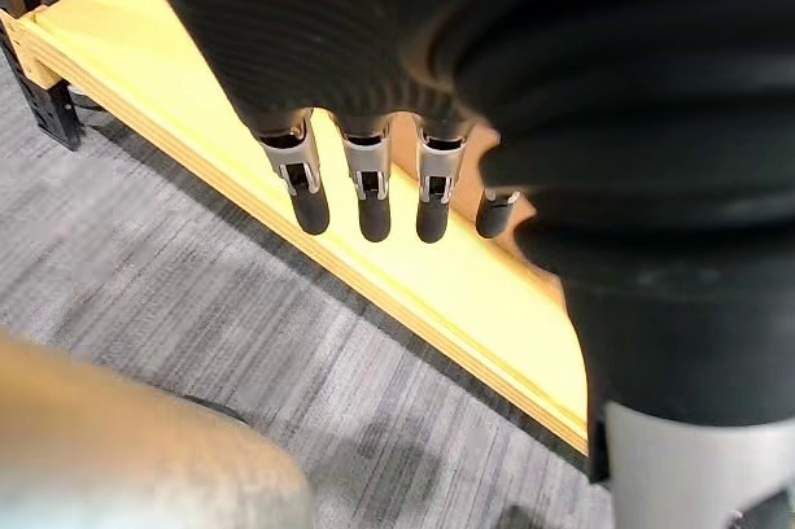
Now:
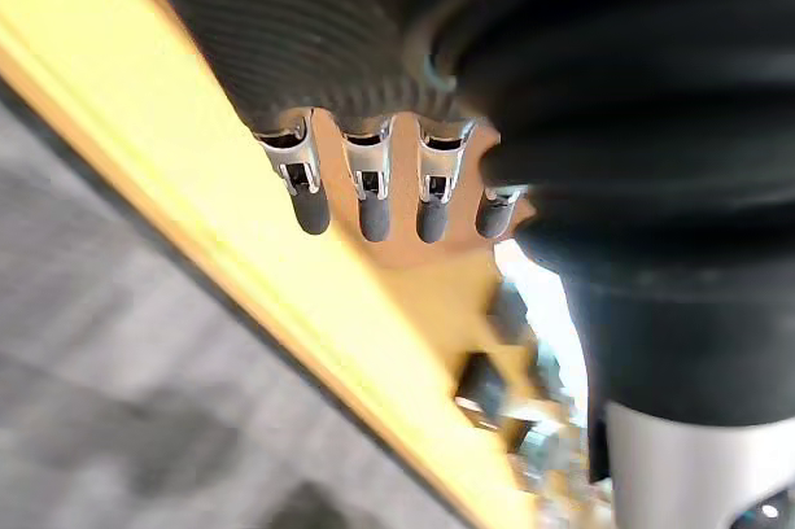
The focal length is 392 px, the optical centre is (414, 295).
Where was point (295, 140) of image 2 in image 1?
on the gripper
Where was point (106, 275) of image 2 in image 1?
[319, 336]
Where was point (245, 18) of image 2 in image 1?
on the gripper
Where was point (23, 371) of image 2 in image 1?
[279, 426]
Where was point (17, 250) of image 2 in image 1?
[258, 330]
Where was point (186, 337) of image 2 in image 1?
[384, 379]
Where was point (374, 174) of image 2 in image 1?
on the gripper
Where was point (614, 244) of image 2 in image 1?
on the gripper
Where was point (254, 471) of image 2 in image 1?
[464, 498]
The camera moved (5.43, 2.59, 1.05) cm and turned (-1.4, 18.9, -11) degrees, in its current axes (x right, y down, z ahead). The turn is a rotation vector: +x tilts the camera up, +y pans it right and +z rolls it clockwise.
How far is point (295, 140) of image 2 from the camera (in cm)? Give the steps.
In image 1: it moves with the camera, so can't triangulate
Estimated depth ≈ 12.6 cm
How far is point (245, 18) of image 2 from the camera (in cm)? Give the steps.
In image 1: it moves with the camera, so can't triangulate
Estimated depth ≈ 6.9 cm
